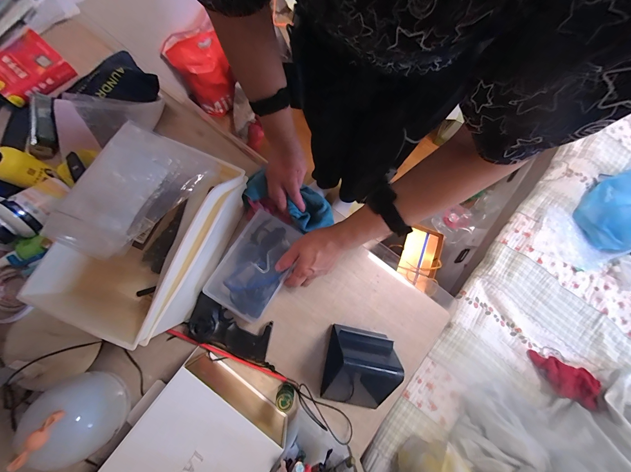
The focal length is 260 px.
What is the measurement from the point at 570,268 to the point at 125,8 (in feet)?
5.545

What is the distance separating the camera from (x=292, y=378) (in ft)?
1.536

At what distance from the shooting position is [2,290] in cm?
47.2

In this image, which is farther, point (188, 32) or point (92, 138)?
point (188, 32)

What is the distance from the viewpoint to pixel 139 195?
1.095ft

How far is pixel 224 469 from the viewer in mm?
356

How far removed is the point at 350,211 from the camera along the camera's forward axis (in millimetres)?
1097

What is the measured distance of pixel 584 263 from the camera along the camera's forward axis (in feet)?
2.859

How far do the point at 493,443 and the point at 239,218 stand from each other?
0.847 m

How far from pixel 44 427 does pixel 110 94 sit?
0.541 meters

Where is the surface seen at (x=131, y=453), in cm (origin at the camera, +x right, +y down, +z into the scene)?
(-24.4, 28.9, 35.2)

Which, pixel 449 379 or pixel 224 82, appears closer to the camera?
pixel 449 379

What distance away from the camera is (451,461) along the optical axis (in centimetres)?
58.7

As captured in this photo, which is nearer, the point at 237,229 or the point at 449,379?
the point at 237,229

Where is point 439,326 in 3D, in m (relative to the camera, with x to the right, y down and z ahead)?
(0.237, 0.173, 0.505)

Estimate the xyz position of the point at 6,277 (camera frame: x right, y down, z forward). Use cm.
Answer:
(-54.9, 7.4, 47.1)

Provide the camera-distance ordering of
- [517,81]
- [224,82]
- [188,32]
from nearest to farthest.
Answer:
1. [517,81]
2. [188,32]
3. [224,82]

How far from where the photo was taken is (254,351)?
45.2 centimetres

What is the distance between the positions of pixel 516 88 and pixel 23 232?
0.687 m

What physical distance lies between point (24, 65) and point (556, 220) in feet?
4.799

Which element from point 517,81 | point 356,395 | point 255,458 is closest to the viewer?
point 517,81

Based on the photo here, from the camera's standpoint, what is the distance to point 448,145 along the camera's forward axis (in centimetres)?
31.7

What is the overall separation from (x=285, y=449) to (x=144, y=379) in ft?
0.911
